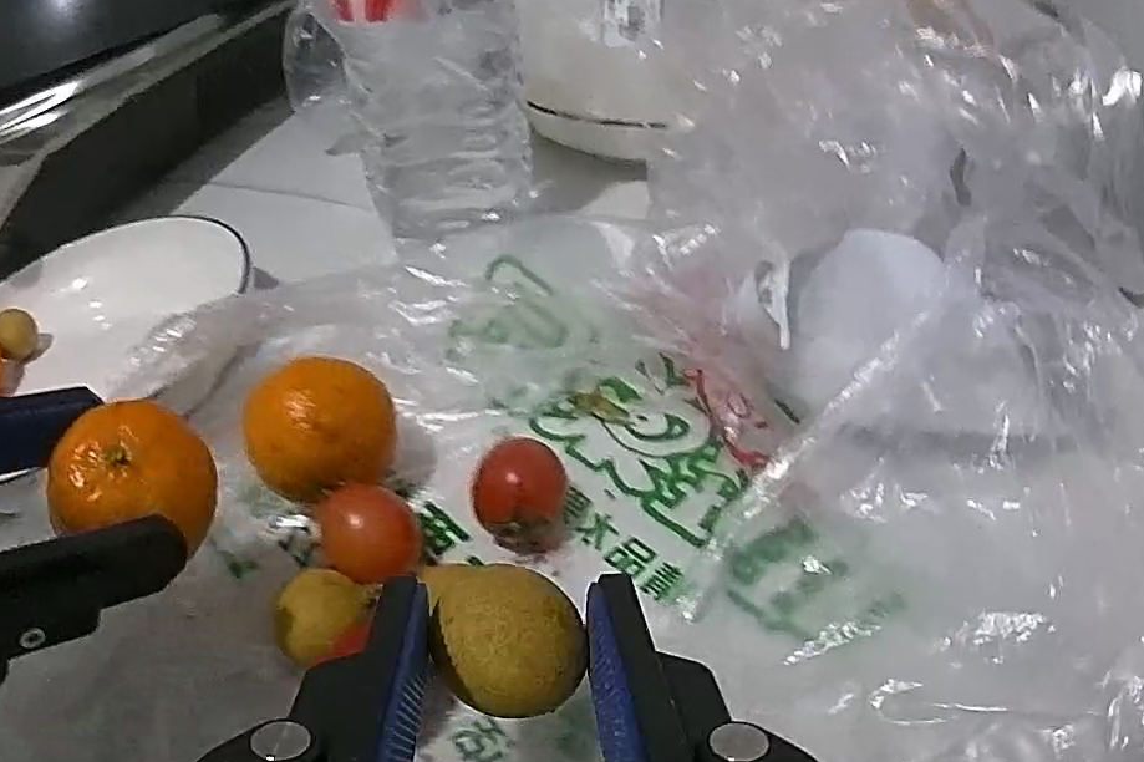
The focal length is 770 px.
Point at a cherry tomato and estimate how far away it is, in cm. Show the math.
Location: (518, 482)
Opposite edges: (471, 489), (564, 499)
Size in pixels = sqrt((564 - 471)^2 + (499 - 489)^2) = 94 px
Real size: about 2.5 cm
Depth = focal length * real size / size in pixels = 770 * 2.5 / 94 = 20.5 cm
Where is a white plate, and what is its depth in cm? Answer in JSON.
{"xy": [96, 296], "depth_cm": 33.0}
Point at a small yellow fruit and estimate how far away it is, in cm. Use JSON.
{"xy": [318, 605], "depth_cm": 17.7}
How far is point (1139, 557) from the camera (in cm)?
11.9
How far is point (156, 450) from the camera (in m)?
0.148
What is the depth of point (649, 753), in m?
0.078
